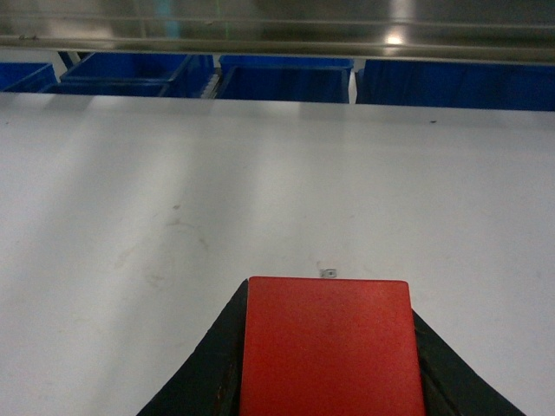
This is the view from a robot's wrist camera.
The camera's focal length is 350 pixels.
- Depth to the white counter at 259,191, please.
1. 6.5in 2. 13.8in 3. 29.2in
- 2. 13.8in
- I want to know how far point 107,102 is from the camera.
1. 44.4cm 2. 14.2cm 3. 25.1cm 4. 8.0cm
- 1. 44.4cm
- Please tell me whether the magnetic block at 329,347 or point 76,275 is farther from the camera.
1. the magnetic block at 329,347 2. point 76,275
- 2. point 76,275
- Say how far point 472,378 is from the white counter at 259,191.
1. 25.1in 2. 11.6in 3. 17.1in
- 2. 11.6in
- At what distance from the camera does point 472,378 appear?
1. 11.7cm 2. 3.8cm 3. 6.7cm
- 3. 6.7cm
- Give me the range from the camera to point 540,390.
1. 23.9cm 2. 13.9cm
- 1. 23.9cm
